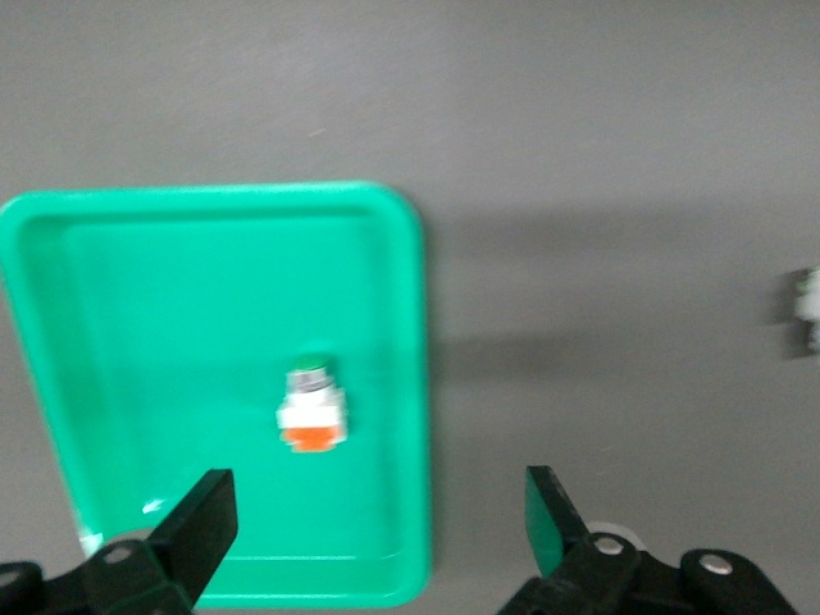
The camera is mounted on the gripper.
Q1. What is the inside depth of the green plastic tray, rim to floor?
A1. 27 mm

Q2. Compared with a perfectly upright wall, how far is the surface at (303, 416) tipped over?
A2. 84°

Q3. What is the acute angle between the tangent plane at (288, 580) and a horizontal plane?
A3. 67°

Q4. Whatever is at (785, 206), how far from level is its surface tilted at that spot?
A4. 0°

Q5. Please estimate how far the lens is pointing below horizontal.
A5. 72°

